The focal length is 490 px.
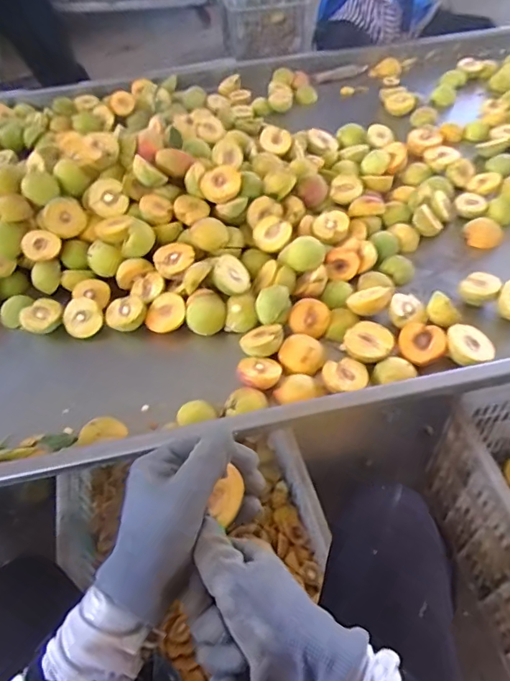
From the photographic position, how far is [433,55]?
1383 mm

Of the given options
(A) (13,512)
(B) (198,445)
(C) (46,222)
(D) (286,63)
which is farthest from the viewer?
(D) (286,63)

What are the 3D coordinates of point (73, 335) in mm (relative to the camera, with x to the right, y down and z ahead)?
(-279, -7, 756)

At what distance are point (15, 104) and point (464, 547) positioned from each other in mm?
1437

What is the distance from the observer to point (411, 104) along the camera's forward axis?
45.64 inches

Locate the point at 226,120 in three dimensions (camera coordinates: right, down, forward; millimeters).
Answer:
(-64, -489, 1097)

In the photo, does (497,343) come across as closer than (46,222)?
Yes

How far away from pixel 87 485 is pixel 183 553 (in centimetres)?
51.9

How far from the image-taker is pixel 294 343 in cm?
68.7

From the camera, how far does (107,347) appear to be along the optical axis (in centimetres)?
76.6

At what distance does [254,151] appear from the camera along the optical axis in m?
0.944

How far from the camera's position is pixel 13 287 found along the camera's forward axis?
2.869 ft

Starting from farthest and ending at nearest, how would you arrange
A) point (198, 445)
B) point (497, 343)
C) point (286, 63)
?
1. point (286, 63)
2. point (497, 343)
3. point (198, 445)

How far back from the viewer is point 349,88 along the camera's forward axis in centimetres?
127.8

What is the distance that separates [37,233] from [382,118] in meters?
0.862

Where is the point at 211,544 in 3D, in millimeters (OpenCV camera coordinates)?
(-29, 136, 330)

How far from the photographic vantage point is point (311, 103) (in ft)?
4.123

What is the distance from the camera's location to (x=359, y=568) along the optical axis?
506mm

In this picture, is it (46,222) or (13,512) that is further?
(13,512)

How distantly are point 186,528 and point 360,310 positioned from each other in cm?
47.7

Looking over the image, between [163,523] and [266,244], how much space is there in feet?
1.884

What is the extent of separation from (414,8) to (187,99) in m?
0.826

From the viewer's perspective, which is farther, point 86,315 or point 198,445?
point 86,315
